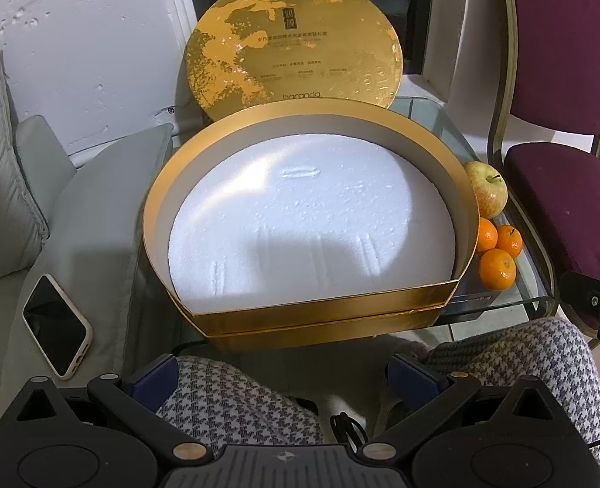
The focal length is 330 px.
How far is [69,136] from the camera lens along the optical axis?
0.565 metres

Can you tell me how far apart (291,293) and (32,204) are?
1.682 feet

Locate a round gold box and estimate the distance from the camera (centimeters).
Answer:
(326,321), 27.6 centimeters

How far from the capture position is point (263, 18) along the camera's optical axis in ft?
1.559

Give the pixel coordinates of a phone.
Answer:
(57, 324)

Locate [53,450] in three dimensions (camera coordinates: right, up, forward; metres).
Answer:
(-0.052, -0.042, 0.043)

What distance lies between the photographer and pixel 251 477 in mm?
47

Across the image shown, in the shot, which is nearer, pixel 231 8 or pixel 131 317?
pixel 131 317

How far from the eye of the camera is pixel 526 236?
436 millimetres

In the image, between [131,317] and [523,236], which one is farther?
[523,236]

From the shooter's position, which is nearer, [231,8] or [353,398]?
[231,8]

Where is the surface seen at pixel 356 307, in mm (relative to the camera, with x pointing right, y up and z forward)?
(47, -51, 260)

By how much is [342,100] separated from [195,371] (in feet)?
1.317

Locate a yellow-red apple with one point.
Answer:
[486, 187]

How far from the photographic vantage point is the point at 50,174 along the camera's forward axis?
0.529 metres

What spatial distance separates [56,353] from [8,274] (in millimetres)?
346

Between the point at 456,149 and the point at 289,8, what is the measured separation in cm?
40.4

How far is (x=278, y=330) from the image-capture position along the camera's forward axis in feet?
0.906

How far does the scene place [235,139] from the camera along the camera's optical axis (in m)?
0.461

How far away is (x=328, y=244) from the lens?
14.61 inches

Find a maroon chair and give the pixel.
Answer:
(566, 199)
